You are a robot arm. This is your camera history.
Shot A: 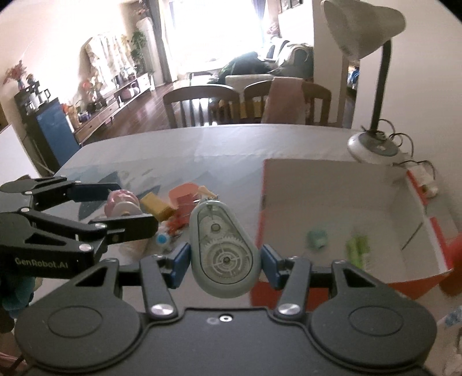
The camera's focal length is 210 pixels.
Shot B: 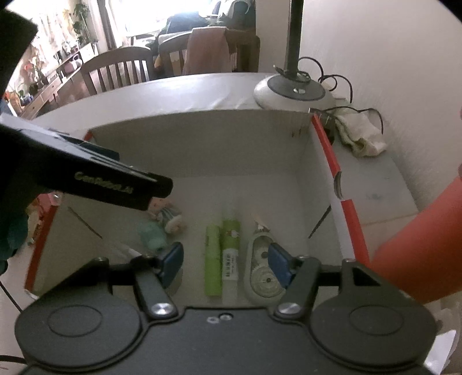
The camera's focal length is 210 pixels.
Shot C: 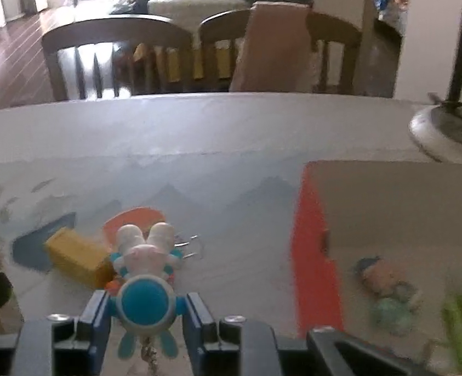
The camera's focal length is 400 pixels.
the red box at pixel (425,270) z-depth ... 402 millimeters
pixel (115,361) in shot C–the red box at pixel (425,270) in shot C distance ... 327 millimeters
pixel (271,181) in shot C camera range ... 517 millimeters
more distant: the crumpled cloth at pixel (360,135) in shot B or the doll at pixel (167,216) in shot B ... the crumpled cloth
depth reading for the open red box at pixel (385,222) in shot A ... 340 millimeters
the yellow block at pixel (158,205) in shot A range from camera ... 408 millimeters
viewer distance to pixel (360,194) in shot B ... 280 millimeters
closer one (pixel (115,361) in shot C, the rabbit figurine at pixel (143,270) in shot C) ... the rabbit figurine at pixel (143,270) in shot C
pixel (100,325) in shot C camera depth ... 104 millimeters
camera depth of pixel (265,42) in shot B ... 1591 millimeters
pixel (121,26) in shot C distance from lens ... 1035 millimeters
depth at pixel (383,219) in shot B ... 252 millimeters
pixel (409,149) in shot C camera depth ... 588 millimeters
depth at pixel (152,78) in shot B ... 832 millimeters
